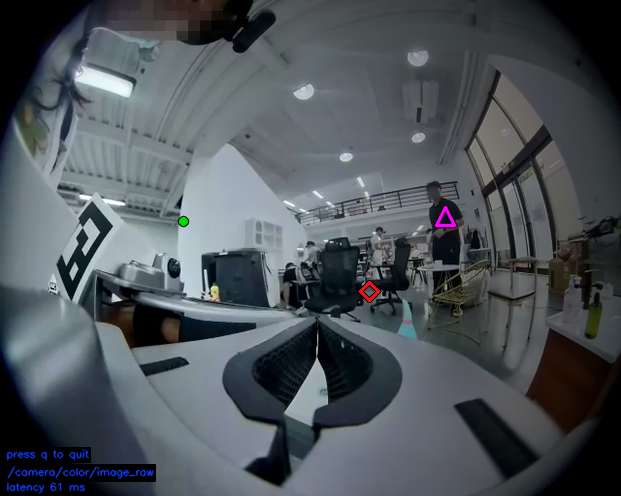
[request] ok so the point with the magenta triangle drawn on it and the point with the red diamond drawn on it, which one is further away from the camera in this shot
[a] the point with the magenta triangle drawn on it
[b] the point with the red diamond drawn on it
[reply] b
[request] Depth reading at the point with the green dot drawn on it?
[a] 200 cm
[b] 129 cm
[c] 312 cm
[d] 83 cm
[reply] b
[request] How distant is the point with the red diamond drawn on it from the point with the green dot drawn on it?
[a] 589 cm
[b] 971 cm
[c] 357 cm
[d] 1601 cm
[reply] c
